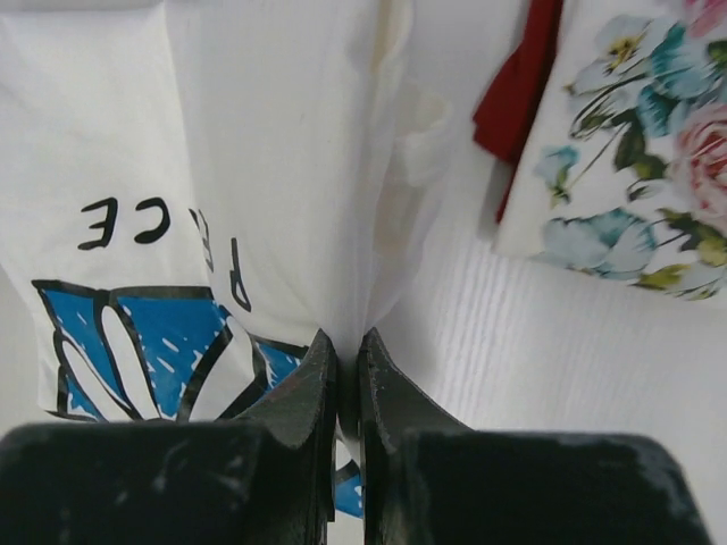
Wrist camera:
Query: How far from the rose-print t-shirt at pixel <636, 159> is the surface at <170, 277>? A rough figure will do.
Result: That's roughly 24 centimetres.
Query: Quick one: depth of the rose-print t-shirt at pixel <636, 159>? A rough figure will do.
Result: Its depth is about 19 centimetres.
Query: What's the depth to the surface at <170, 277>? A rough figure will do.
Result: 25 centimetres from the camera.
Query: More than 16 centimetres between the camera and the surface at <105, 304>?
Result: yes
